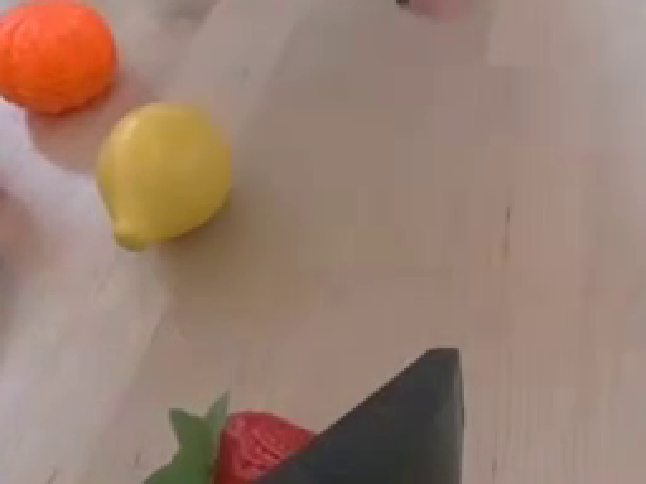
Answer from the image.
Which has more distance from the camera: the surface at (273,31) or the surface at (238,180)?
The surface at (273,31).
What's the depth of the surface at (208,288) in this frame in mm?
Around 300 millimeters.
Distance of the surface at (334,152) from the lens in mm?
Around 334 millimeters.
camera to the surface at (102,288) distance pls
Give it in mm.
It's roughly 313 millimeters from the lens.
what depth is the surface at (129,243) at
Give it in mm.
299 millimeters.
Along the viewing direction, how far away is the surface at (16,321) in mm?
I'd estimate 313 millimeters.
